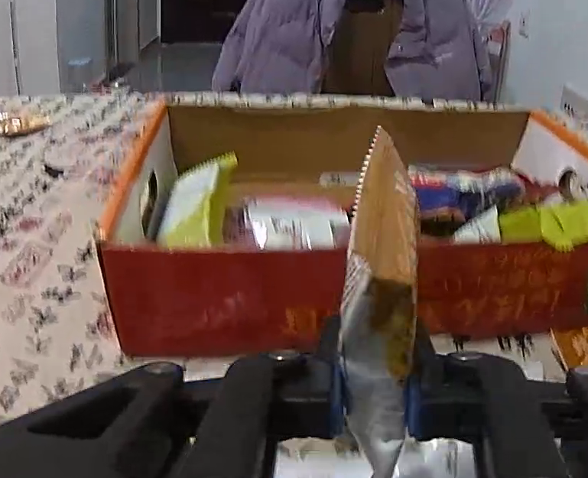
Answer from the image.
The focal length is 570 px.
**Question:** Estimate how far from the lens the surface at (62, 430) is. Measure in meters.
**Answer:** It's 0.080 meters away.

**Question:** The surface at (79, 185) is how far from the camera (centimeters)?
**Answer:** I'd say 47.4 centimeters.

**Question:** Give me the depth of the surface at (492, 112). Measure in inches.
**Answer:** Approximately 18.5 inches.

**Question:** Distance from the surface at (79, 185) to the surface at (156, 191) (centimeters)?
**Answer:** The distance is about 12.0 centimeters.

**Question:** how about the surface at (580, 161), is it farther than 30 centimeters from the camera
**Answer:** yes

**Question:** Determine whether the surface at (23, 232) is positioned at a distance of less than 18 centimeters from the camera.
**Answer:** no

